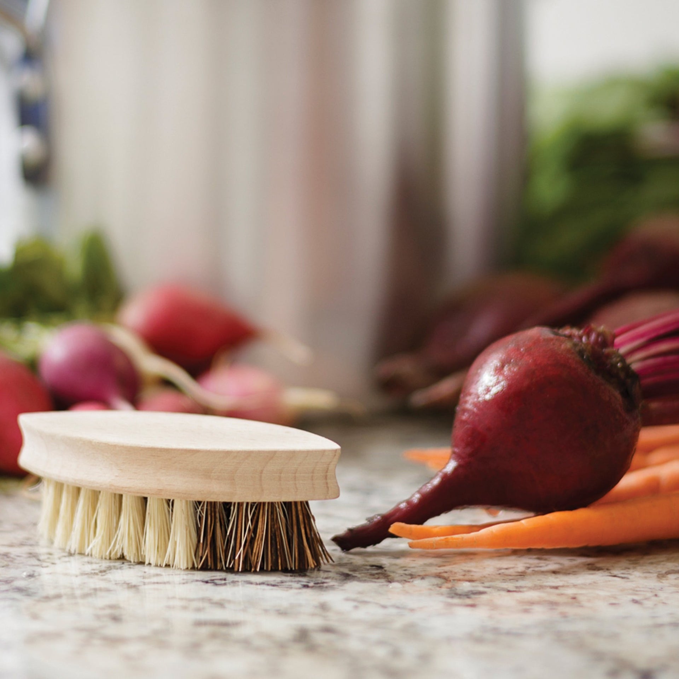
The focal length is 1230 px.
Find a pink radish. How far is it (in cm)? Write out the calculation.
Location: (193, 325)
Edges: (121, 310), (308, 351)
Size in pixels = √((308 − 121)² + (351 − 310)²) = 191 px
Real size ≈ 11.4 cm
Distance from the camera = focal length × real size / size in pixels = 1230 × 11.4 / 191 = 73.4 cm
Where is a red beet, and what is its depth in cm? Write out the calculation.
Location: (542, 423)
Edges: (343, 548), (678, 325)
Size in pixels = √((678 − 343)² + (548 − 325)²) = 402 px
Real size ≈ 15.5 cm
Distance from the camera = focal length × real size / size in pixels = 1230 × 15.5 / 402 = 47.4 cm
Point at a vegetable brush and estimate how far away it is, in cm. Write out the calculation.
Location: (179, 489)
Edges: (19, 462), (337, 495)
Size in pixels = √((337 − 19)² + (495 − 462)²) = 320 px
Real size ≈ 12.0 cm
Distance from the camera = focal length × real size / size in pixels = 1230 × 12.0 / 320 = 46.1 cm
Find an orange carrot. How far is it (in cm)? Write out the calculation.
Location: (438, 529)
Edges: (389, 531), (514, 520)
Size in pixels = √((514 − 389)² + (531 − 520)²) = 125 px
Real size ≈ 4.8 cm
Distance from the camera = focal length × real size / size in pixels = 1230 × 4.8 / 125 = 47.2 cm
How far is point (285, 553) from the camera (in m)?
0.460
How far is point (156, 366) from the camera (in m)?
0.689
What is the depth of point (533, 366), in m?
0.474
